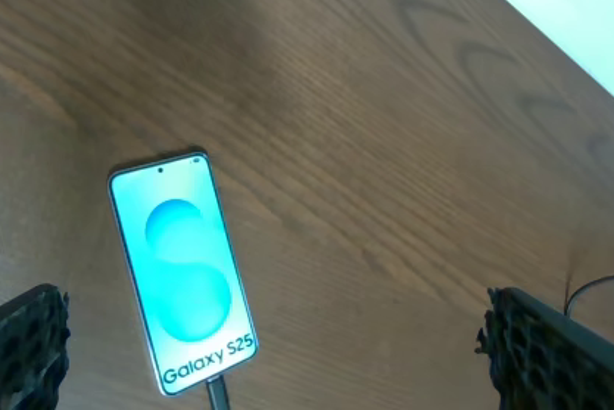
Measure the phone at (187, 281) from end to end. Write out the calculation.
Physical span ~ 14.5 cm
Opposite edges: (157, 162), (211, 376)
Span in the image = sqrt((211 - 157)**2 + (376 - 162)**2) = 221 px
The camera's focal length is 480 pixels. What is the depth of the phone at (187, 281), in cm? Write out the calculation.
Distance from the camera = focal length * physical span / span in the image = 480 * 14.5 / 221 = 31.5 cm
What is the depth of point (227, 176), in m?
0.349
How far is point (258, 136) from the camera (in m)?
0.366
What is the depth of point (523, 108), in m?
0.533
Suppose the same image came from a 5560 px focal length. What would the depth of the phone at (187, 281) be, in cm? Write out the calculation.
Distance from the camera = focal length * physical span / span in the image = 5560 * 14.5 / 221 = 364.8 cm
